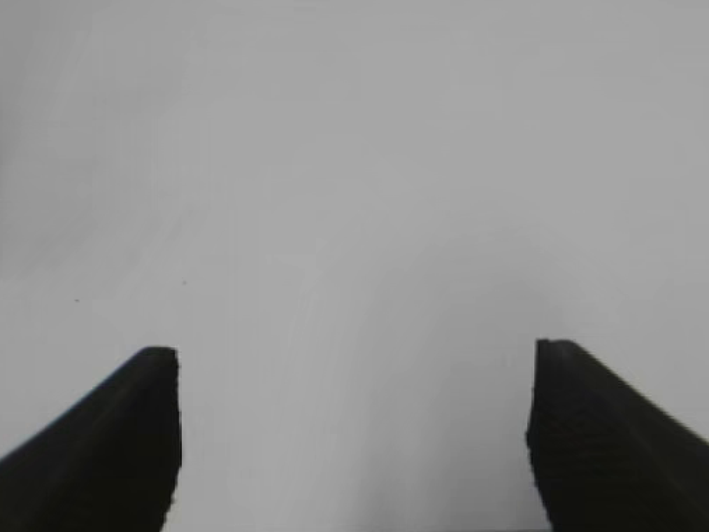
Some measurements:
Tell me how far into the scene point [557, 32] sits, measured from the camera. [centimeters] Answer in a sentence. Point [557, 32] sits 52.4 centimeters from the camera.
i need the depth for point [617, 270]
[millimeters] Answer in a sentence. Along the camera's viewing axis, point [617, 270] is 400 millimeters out.
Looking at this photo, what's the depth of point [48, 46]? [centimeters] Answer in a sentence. From the viewpoint of this photo, point [48, 46] is 57.4 centimeters away.
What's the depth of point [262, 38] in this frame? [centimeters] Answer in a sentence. The estimated depth of point [262, 38] from the camera is 55.5 centimeters.
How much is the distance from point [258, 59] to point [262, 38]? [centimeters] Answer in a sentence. The distance from point [258, 59] to point [262, 38] is 2.6 centimeters.
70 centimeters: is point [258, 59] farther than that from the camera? No
